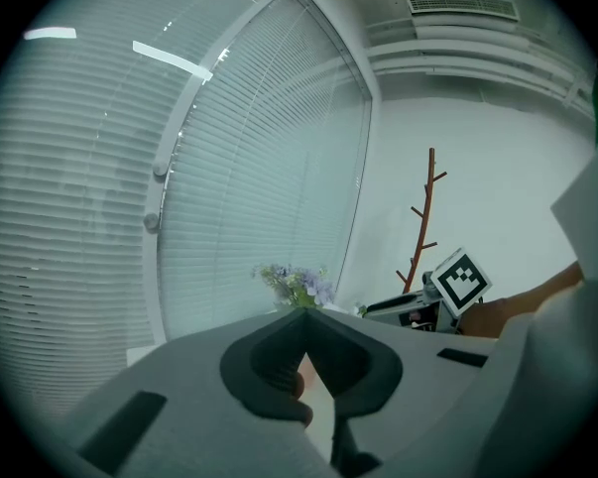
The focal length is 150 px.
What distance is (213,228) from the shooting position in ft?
1.211

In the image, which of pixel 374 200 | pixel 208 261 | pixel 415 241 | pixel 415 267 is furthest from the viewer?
pixel 374 200

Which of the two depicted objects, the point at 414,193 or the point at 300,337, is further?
the point at 414,193

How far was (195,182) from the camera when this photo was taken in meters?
0.307

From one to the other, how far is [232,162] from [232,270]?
315mm

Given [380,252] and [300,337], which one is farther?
[380,252]

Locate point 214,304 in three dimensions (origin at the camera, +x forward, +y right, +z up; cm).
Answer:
(40.9, -26.0, -20.4)

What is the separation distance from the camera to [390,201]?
103.1cm

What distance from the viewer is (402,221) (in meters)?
0.989

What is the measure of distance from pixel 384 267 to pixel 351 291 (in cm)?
33.3

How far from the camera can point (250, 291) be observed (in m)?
0.503

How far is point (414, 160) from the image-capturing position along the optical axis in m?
0.935

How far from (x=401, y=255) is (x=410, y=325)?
1012 millimetres

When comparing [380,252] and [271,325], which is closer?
[271,325]

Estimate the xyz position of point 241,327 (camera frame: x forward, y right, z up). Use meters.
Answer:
(0.076, -0.033, -0.051)

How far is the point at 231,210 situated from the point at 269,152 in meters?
0.223

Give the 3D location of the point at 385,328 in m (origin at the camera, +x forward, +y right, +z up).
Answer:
(0.072, 0.049, -0.052)

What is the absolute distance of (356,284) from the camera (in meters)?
1.157

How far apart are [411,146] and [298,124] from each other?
43.26 inches

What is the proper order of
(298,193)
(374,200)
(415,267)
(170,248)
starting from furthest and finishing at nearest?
(374,200) → (415,267) → (298,193) → (170,248)

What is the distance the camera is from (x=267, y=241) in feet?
1.692

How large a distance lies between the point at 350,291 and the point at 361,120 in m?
1.355

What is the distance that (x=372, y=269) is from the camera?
3.599ft
